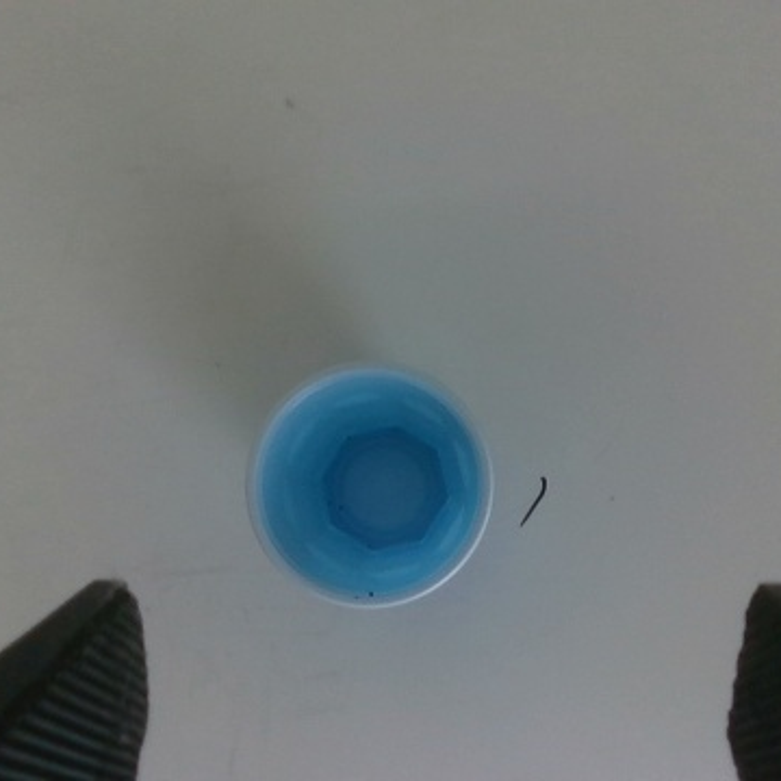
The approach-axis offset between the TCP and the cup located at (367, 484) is 23 cm.
